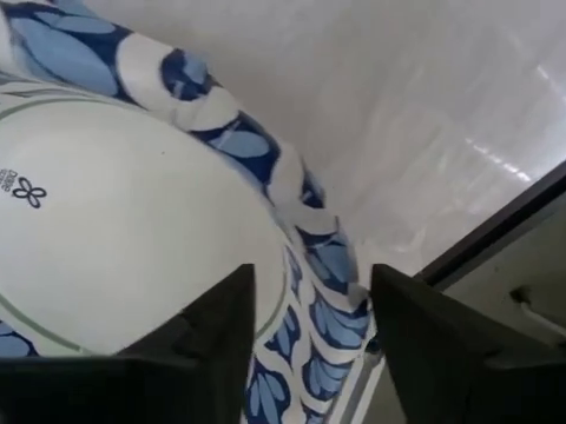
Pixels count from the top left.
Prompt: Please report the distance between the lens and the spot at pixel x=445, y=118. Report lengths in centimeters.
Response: 13.0

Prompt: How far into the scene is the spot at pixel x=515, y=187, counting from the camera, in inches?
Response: 5.7

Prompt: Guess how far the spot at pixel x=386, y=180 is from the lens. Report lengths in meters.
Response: 0.143

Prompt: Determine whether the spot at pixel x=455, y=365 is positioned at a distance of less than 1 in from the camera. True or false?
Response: False.

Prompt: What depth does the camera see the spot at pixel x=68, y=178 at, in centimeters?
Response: 12.9

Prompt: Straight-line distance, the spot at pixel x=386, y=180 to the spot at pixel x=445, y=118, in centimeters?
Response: 2.9

